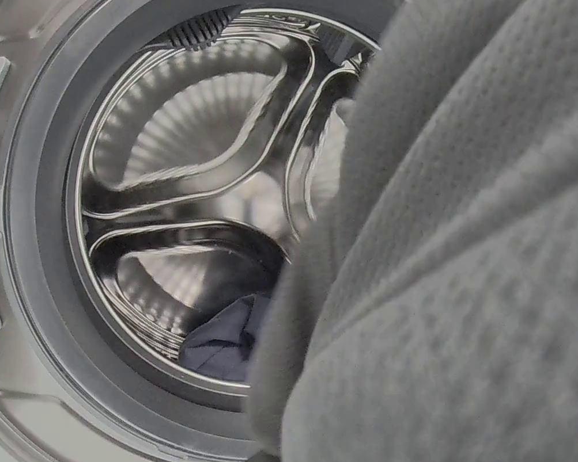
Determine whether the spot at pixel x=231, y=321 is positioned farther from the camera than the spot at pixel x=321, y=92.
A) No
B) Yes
A) No
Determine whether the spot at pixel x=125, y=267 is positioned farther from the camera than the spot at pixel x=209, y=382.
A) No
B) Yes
B) Yes
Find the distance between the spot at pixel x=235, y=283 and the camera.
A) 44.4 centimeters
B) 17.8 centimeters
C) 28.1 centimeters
A) 44.4 centimeters
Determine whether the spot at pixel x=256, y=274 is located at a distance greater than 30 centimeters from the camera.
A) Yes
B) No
A) Yes
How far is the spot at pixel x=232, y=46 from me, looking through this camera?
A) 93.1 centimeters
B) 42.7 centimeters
B) 42.7 centimeters
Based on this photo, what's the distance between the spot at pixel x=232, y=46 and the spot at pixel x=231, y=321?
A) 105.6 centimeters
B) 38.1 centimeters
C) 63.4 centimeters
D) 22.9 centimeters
B) 38.1 centimeters
